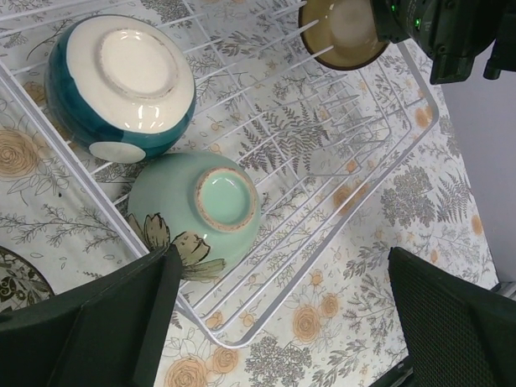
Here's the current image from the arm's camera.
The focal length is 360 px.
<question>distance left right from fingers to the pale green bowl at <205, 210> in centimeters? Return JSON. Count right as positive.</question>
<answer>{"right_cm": -6.0}</answer>
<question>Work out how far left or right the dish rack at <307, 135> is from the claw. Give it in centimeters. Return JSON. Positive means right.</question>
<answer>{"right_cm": 2.9}</answer>
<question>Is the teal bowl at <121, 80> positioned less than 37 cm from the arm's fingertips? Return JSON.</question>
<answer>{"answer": true}</answer>
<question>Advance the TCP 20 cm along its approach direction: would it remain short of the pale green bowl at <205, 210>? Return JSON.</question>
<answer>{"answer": false}</answer>
